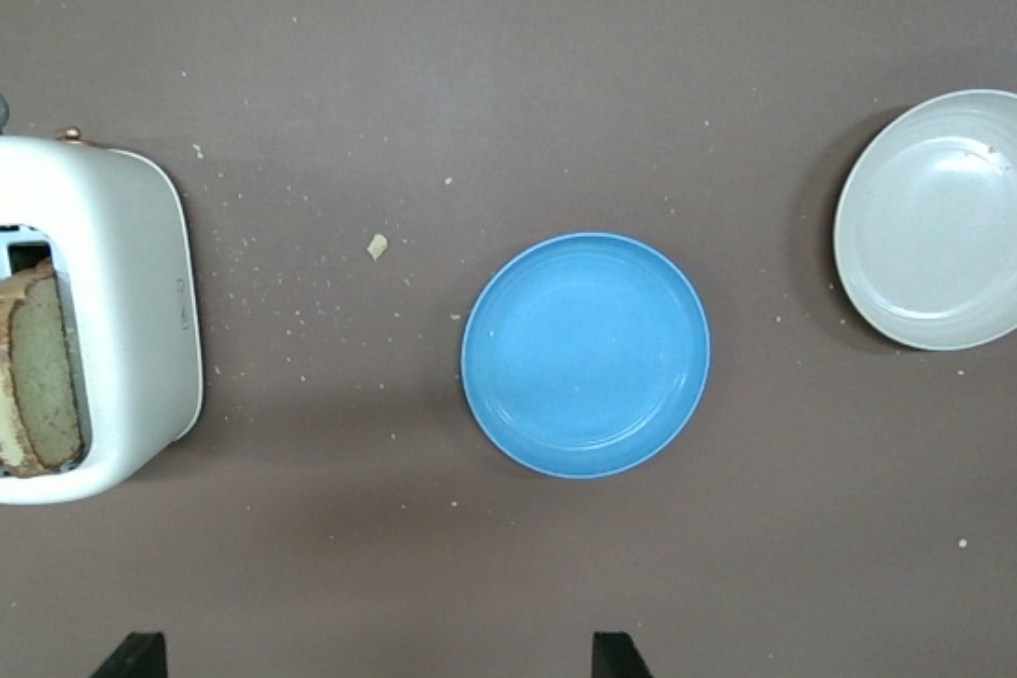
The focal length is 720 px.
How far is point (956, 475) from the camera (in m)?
0.62
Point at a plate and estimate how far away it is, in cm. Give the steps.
Pixel: (589, 338)
Edge pixels: (462, 355), (708, 355)
Span in pixels = 708 - 462 = 246 px
Real span ≈ 19.8 cm
Depth = focal length × real span / span in pixels = 720 × 19.8 / 246 = 58.0 cm
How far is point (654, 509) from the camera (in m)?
0.62
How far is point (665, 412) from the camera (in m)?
0.59
